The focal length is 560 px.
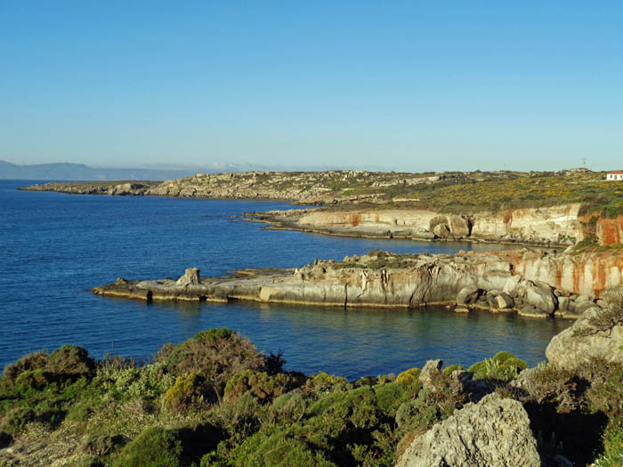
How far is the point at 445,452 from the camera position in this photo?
8.84 meters

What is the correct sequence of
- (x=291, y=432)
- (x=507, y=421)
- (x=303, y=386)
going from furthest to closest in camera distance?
(x=303, y=386)
(x=291, y=432)
(x=507, y=421)

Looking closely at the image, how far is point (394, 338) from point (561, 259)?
736 inches

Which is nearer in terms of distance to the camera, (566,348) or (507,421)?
(507,421)

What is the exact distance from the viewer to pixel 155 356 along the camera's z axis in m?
23.7

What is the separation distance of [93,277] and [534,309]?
138 ft

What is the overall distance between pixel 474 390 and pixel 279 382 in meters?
6.25

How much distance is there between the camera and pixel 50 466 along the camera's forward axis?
1218cm

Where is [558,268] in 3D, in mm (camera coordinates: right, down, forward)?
(20930, 2942, 47156)

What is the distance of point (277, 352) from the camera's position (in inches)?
1358

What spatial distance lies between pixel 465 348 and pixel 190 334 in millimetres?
18737

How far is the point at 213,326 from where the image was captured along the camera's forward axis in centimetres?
4059

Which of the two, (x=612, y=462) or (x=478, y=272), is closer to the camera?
(x=612, y=462)

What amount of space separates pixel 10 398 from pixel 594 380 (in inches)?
680

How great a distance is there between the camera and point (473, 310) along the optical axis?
45969 millimetres

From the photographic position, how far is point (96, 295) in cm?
4953

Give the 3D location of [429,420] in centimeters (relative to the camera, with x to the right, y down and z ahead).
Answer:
(235, 373, 1110)

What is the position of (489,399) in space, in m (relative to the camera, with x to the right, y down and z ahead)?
(3.27, 3.07, 10.26)

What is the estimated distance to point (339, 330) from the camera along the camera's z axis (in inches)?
1591

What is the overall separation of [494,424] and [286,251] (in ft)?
224

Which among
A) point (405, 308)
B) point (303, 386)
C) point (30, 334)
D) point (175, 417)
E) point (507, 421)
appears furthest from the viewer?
point (405, 308)

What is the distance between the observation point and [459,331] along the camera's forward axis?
40.4 meters
